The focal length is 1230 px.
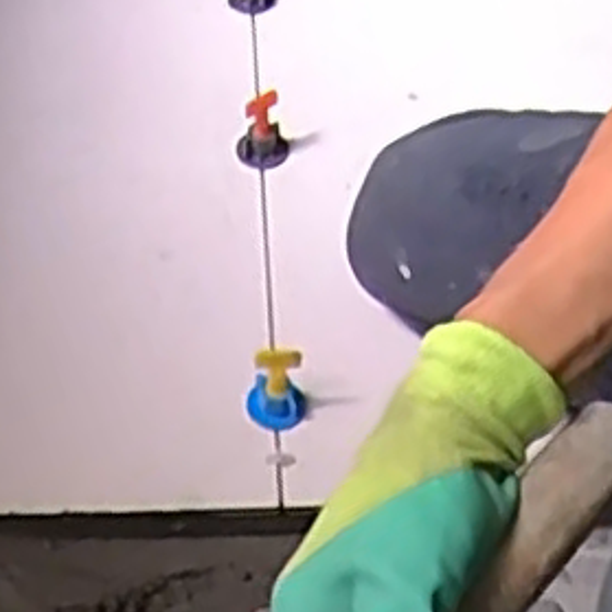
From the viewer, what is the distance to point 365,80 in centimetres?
83.8

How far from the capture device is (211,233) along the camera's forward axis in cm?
77.8

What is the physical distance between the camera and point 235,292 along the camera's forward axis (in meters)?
0.749

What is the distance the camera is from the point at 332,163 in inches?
31.71

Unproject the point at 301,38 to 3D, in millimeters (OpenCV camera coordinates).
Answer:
(-3, -190, 865)

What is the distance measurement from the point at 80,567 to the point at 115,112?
31.6cm

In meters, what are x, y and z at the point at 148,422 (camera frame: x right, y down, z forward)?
(-0.089, 0.065, 0.688)

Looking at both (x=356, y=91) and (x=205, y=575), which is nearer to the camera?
(x=205, y=575)

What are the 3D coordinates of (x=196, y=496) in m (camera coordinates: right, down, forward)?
(-0.060, 0.103, 0.669)

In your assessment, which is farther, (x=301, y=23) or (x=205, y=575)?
(x=301, y=23)

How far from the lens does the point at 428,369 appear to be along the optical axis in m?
0.437

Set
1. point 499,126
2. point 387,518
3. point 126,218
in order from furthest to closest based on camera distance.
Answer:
1. point 126,218
2. point 499,126
3. point 387,518

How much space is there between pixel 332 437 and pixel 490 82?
0.301 metres

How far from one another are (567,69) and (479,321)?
1.548 feet

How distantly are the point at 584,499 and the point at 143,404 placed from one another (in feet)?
1.054

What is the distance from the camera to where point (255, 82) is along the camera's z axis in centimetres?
83.2

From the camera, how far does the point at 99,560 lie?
668mm

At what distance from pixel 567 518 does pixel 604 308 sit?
0.075m

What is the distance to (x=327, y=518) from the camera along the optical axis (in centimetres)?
41.5

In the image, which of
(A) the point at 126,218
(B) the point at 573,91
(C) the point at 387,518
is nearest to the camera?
(C) the point at 387,518

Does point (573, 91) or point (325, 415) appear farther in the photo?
point (573, 91)

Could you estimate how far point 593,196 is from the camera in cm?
45.0

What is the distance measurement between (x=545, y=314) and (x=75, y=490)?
1.048 feet
